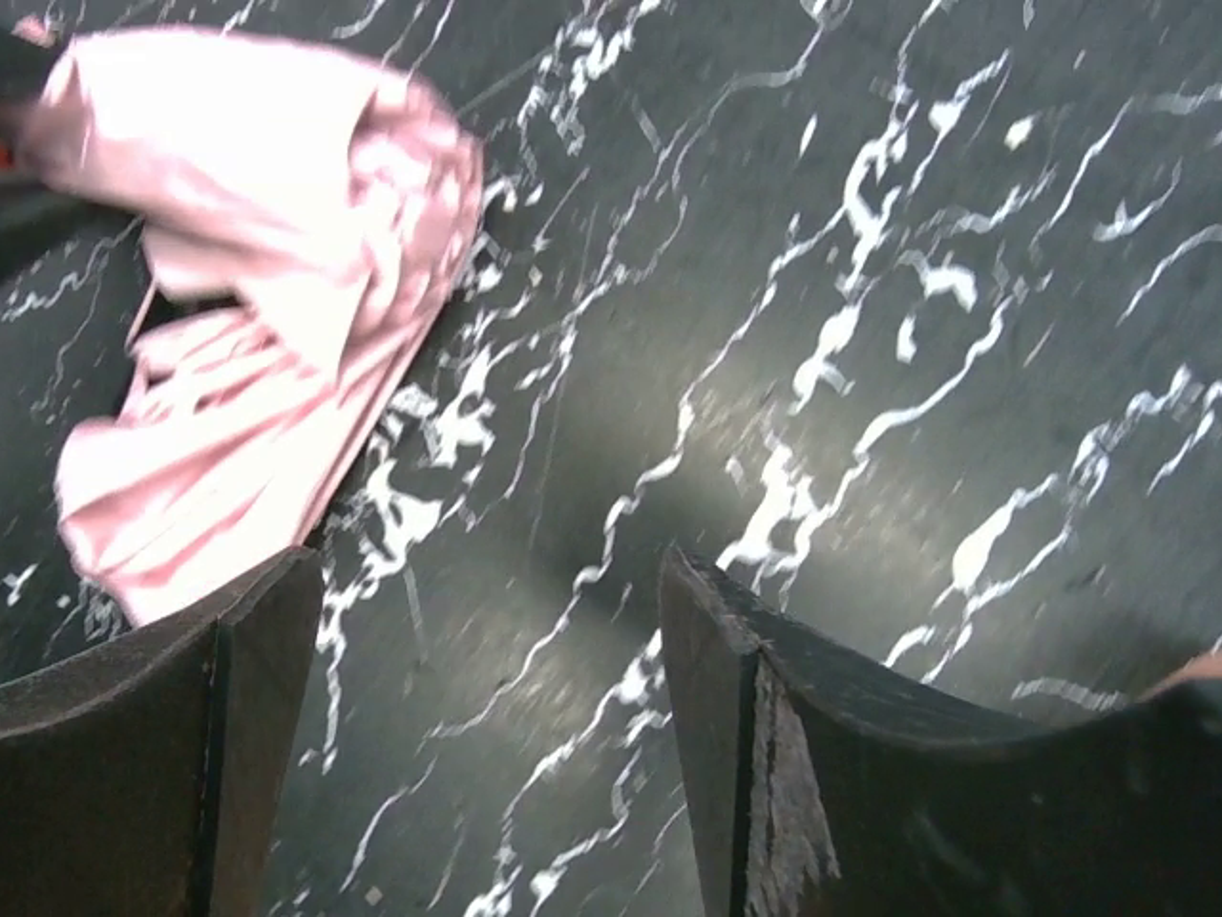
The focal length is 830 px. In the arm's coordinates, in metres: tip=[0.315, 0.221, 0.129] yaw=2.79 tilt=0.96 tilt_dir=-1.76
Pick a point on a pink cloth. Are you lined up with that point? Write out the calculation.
Pink cloth: at (293, 161)
Going straight down, the gripper lands at: (577, 548)
Gap right in the image ≈ -0.066 m
Gap up in the image ≈ 0.104 m
Image right, in the arm's axes = (cos(yaw), sin(yaw)) = (cos(2.79), sin(2.79)) = (-0.939, 0.344)
Image up, in the arm's axes = (-sin(yaw), cos(yaw)) = (-0.344, -0.939)
Move = gap right × image right + gap up × image up = -0.066 × (-0.939, 0.344) + 0.104 × (-0.344, -0.939) = (0.026, -0.120) m
Goal = tip + move = (0.315, 0.221) + (0.026, -0.120) = (0.341, 0.101) m
Distance to move = √(0.026² + (-0.120)²) = 0.123 m
Lined up (within 0.02 m)? 0.123 ≥ 0.02, so no
